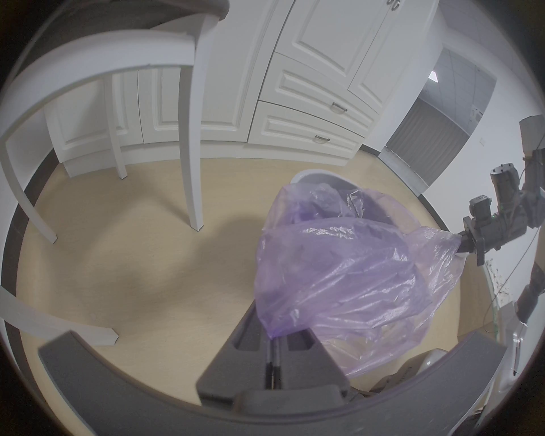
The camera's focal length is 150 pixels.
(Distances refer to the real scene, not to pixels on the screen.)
the spot at (187, 294) to the spot at (383, 122) straight line: 2.537 m.
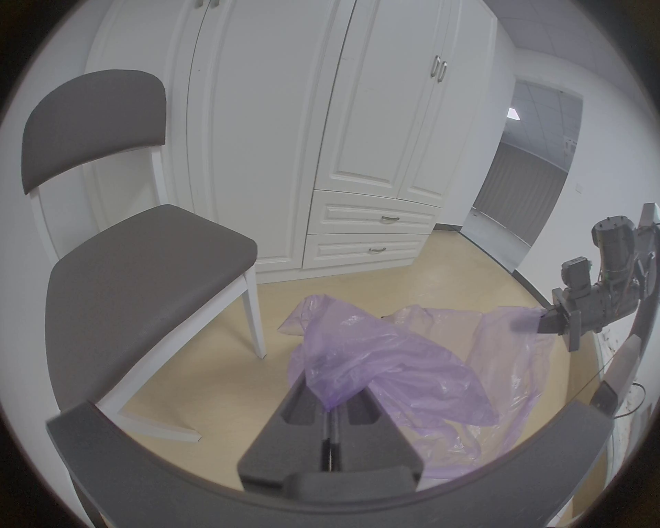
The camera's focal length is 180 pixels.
the spot at (262, 357) to the spot at (209, 207) straight line: 0.517 m.
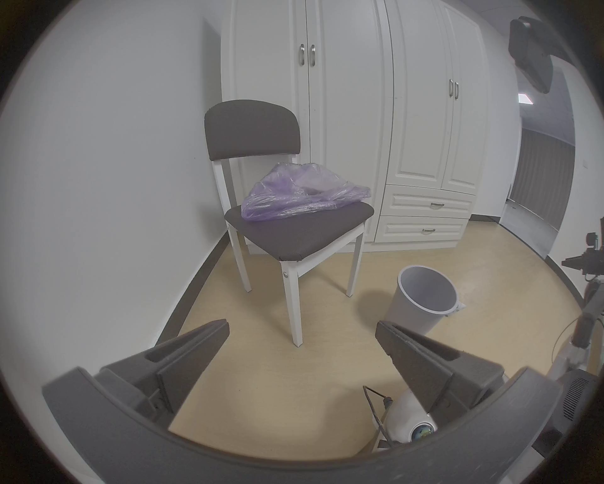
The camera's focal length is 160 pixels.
the spot at (232, 153) to the spot at (318, 322) straight line: 0.704 m.
